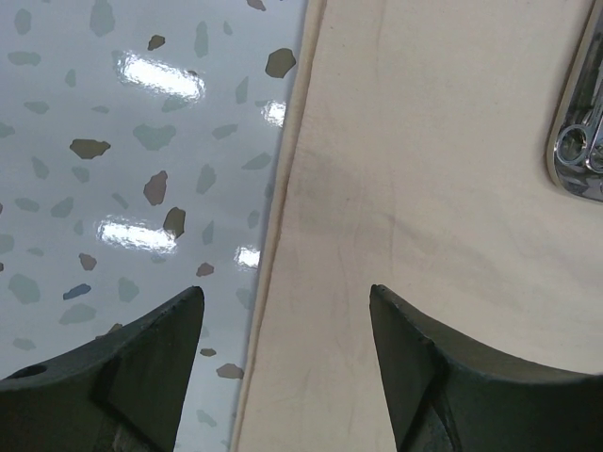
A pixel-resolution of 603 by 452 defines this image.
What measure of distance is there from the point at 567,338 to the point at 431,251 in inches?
6.41

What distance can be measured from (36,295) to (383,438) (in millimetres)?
268

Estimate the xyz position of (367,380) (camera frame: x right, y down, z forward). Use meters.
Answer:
(0.046, 0.115, 0.276)

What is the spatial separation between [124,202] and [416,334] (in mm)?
182

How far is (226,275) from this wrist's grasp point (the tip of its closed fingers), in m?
0.096

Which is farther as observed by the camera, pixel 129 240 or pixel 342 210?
pixel 342 210

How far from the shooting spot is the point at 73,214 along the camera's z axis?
20.5cm

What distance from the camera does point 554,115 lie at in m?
0.256

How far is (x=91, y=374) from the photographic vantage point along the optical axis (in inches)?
2.70

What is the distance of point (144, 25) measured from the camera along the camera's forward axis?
191 mm

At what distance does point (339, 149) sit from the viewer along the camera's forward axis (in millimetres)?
230

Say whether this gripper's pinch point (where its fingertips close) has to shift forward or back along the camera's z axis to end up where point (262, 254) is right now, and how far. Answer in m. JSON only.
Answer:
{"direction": "forward", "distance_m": 0.087}

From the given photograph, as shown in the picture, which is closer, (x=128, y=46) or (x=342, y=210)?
(x=128, y=46)

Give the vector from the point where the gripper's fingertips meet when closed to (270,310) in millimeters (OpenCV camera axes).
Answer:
(-16, 30, 97)

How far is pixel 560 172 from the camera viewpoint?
0.259 m

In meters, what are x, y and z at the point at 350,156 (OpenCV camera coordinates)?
(0.027, -0.046, 0.232)

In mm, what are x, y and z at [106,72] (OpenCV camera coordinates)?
(-106, -83, 193)

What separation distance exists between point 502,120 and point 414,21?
0.090m

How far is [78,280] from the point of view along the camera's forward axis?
0.703 feet

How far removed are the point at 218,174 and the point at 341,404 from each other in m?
0.191

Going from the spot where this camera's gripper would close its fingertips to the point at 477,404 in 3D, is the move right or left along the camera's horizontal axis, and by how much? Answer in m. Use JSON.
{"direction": "right", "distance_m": 0.036}

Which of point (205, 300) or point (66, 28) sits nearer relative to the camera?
point (66, 28)

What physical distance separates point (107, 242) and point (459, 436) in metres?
0.208

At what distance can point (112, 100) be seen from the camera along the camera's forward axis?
0.643 feet

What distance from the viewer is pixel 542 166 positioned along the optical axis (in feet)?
0.866
